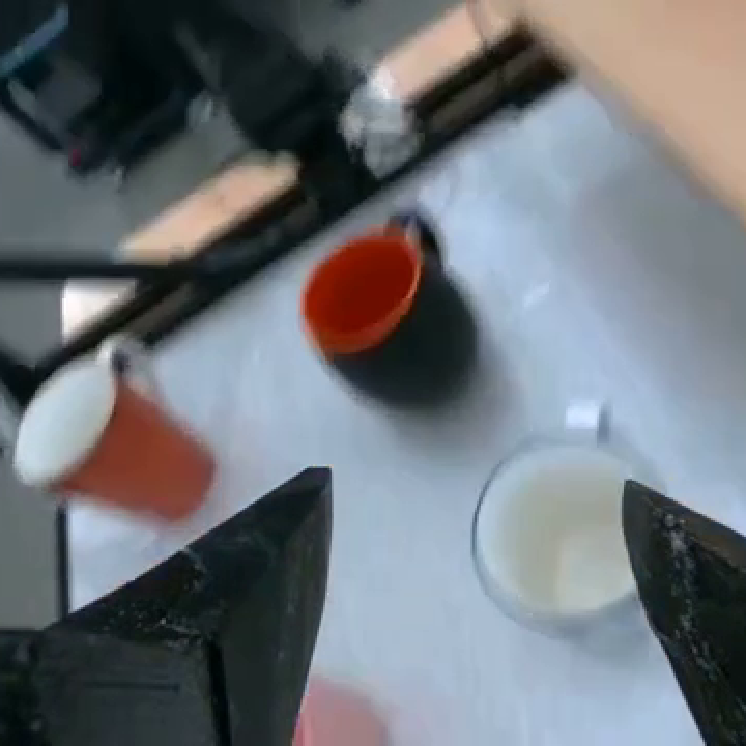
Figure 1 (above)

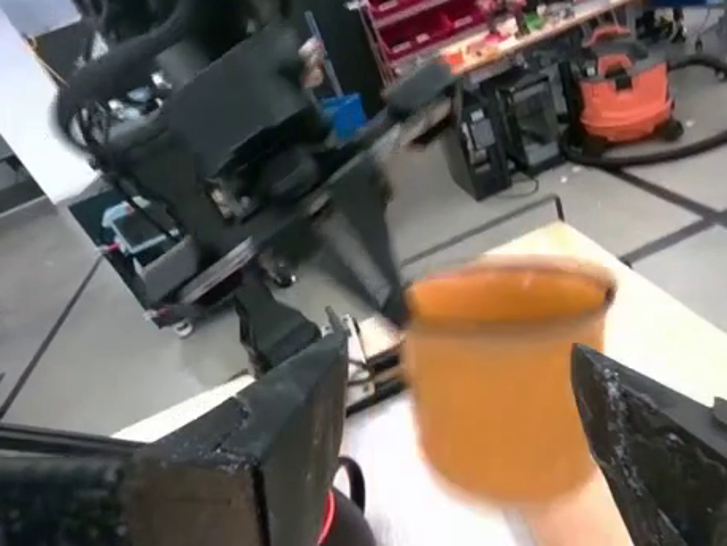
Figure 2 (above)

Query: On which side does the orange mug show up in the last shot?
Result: right
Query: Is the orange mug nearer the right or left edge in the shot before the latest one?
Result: left
